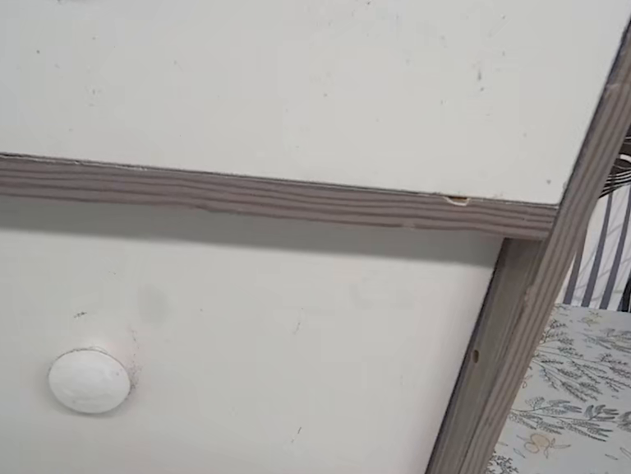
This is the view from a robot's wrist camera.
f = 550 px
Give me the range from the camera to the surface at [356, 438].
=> about 23.0 cm
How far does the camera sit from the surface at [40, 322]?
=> about 18.9 cm
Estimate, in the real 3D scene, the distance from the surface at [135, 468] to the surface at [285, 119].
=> about 14.9 cm
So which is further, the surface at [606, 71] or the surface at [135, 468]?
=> the surface at [135, 468]
